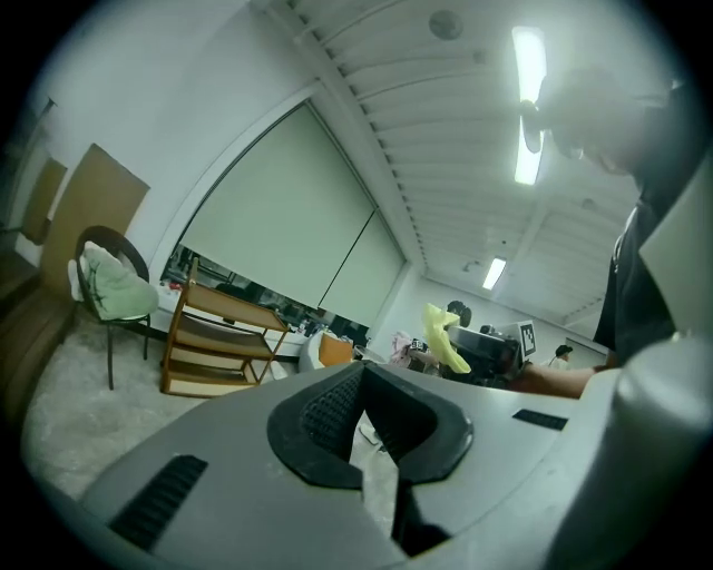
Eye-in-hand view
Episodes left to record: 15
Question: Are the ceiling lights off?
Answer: No, they're on.

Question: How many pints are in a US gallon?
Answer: There are 8 pints in a US gallon.

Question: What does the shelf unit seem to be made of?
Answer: It seems to be made of wood.

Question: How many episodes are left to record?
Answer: 15 episodes

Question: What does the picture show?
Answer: A fisheye view from a gripper shows a white room with a wooden shelf, a chair with a pale green cushion, large covered windows, and a person in dark clothes on the right.

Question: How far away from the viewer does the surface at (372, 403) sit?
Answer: 0.1 m.

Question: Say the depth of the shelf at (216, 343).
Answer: 0.8 m.

